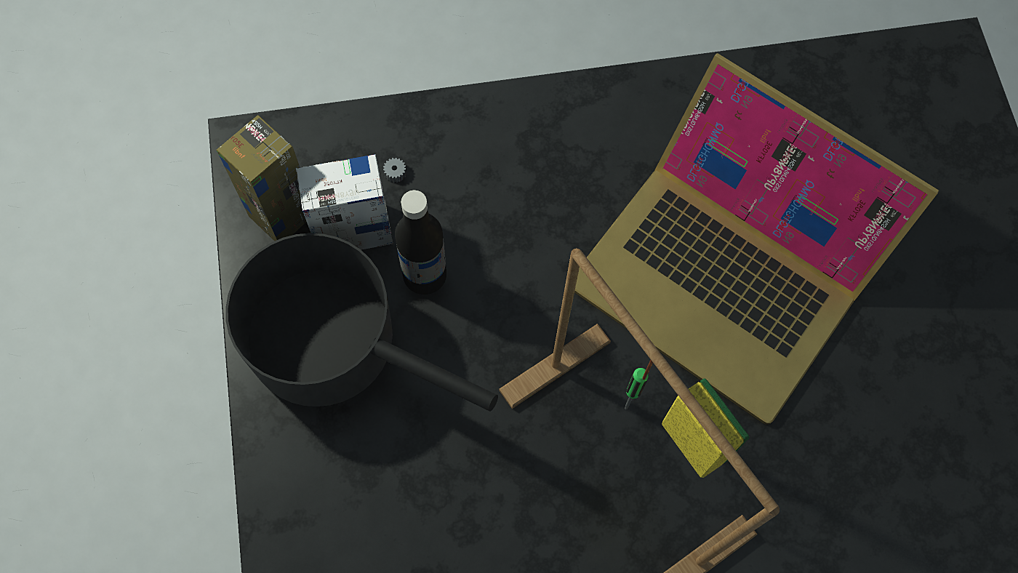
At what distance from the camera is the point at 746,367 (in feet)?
4.797

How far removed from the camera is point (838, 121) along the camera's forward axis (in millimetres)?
1610

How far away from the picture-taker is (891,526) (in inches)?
55.21

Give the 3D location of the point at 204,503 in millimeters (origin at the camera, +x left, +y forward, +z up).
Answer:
(628, 2283, -448)

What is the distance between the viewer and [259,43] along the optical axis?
267.9 centimetres

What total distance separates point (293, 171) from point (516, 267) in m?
0.330

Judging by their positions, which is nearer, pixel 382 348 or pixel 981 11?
pixel 382 348

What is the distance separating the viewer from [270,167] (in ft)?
4.442

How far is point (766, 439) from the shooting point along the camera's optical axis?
1.440m

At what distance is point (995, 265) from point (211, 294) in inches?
63.61

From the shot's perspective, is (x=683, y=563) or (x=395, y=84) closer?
(x=683, y=563)

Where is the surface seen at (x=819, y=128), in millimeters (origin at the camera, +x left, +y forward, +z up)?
(-393, 1402, 200)

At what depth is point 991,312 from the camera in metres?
1.508

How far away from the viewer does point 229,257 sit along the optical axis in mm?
1519

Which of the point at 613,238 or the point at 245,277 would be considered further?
the point at 613,238

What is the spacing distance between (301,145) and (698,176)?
22.18 inches

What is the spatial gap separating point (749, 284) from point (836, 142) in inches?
8.91

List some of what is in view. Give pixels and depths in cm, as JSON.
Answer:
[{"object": "bottle", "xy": [420, 246], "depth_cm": 136.3}, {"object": "box", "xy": [265, 177], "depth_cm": 136.0}]
